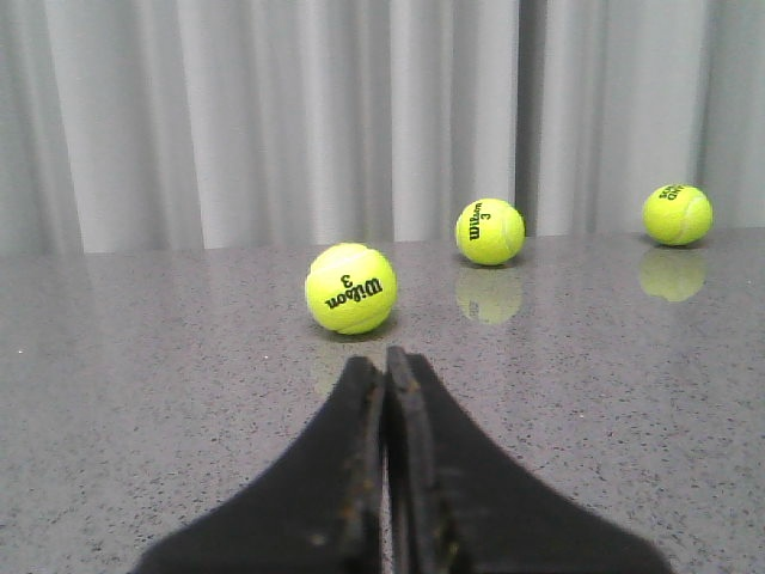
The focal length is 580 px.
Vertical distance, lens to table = 175 mm
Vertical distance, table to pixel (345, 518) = 131 mm
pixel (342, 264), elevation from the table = 58 mm
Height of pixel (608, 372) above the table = 0 mm
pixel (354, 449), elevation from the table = 128 mm
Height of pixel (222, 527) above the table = 132 mm
